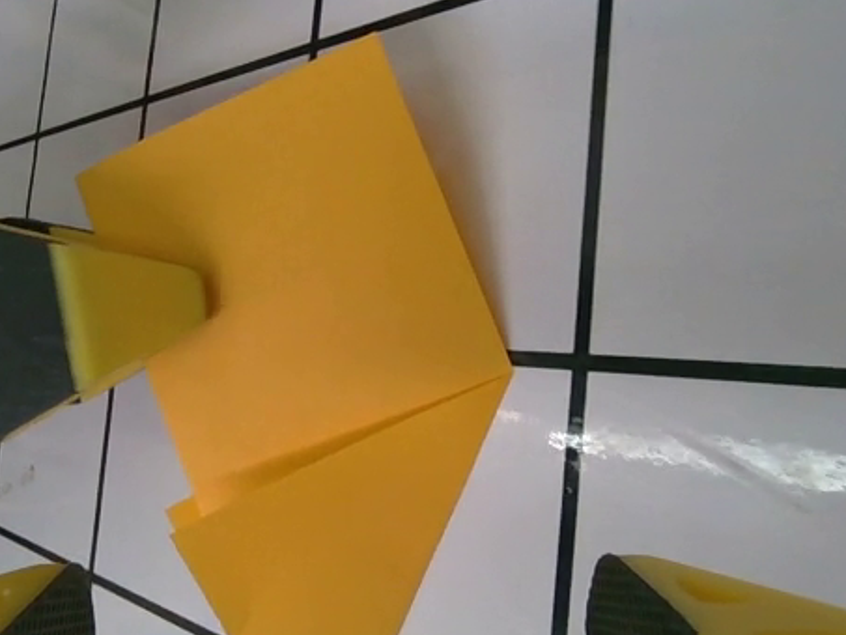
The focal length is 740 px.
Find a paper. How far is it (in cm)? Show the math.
Location: (331, 402)
Endpoints: (206, 113), (406, 610)
Apparent span = √((406 - 206)² + (610 - 113)²) = 536 px
Real span ≈ 14.4 cm
Depth = focal length × real span / apparent span = 740 × 14.4 / 536 = 19.9 cm
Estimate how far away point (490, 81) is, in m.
0.198
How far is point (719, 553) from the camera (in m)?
0.148
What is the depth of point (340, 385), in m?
0.193
